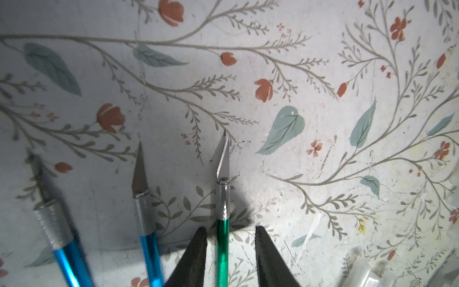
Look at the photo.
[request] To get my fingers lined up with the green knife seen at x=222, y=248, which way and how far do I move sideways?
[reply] Around 0.004 meters left.
